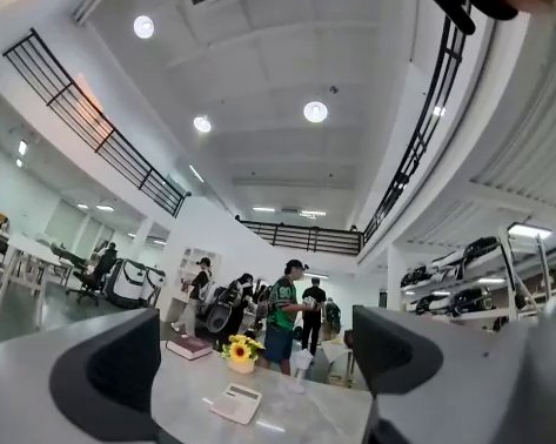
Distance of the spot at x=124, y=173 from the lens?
3530 mm
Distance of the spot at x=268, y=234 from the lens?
6104 mm
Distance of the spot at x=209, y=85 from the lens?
3983 mm
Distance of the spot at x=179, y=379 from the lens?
446 mm
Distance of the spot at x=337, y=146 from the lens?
5330 mm
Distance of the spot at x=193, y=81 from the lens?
3841 mm
